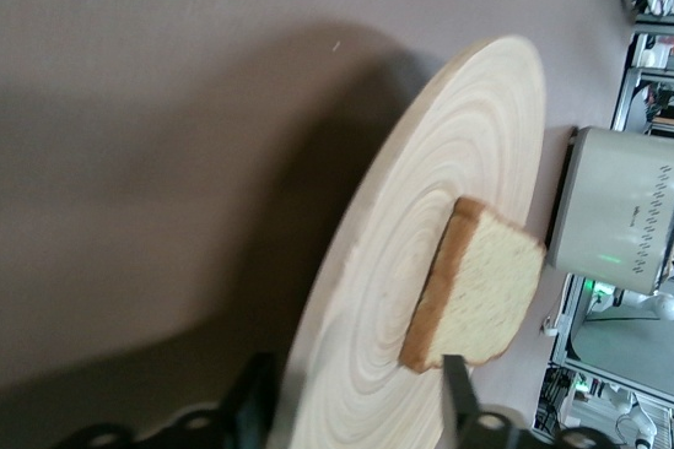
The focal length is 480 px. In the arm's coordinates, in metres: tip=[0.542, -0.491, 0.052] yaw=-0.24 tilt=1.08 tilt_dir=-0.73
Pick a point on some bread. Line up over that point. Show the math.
Bread: at (481, 281)
Going straight down, the gripper lands at: (242, 319)
Offset right in the image ≈ 0.132 m
Offset up in the image ≈ -0.053 m (measured in the arm's xy plane; from this camera angle, the point appears above the landing spot)
Image right, in the arm's axes = (cos(yaw), sin(yaw)) = (cos(-0.24), sin(-0.24)) = (0.971, -0.238)
Image up, in the arm's axes = (-sin(yaw), cos(yaw)) = (0.238, 0.971)
Move = offset right × image right + offset up × image up = 0.132 × (0.971, -0.238) + (-0.053) × (0.238, 0.971) = (0.116, -0.083) m
New position = tip + move = (0.542, -0.491) + (0.116, -0.083) = (0.658, -0.574) m
Length of the move = √(0.116² + (-0.083)²) = 0.143 m
Lined up before moving (within 0.02 m)? 0.143 ≥ 0.02, so no
